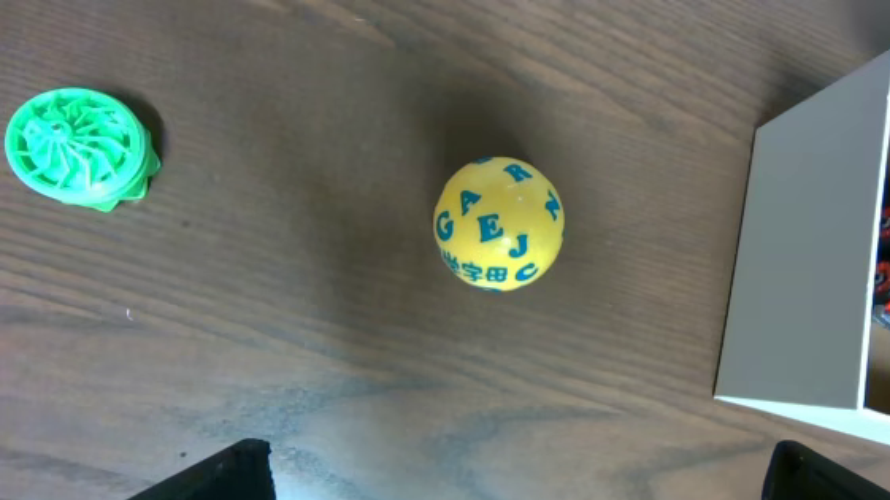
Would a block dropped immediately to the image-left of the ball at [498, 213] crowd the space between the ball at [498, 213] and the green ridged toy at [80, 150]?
Yes.
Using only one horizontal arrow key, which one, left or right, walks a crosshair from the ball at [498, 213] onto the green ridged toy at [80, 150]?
Left.
